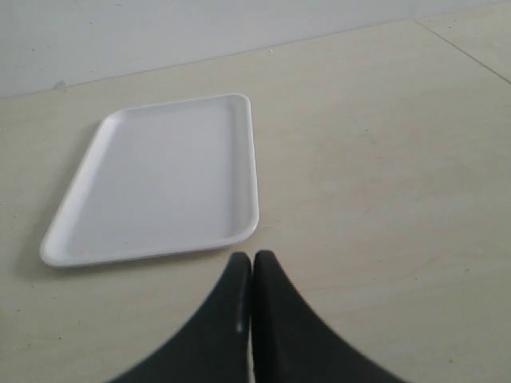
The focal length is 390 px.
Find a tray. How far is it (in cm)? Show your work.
Position in the image: (164, 183)
Edge pixels: (68, 191), (255, 167)
Size in pixels = sqrt((255 - 68)**2 + (191 - 167)**2) = 189 px
Physical size ~ 19.4 cm
Distance from the camera = focal length * physical size / size in pixels = 390 * 19.4 / 189 = 40.0 cm
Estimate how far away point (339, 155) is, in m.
0.408
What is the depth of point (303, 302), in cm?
9.0
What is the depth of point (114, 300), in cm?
30.7
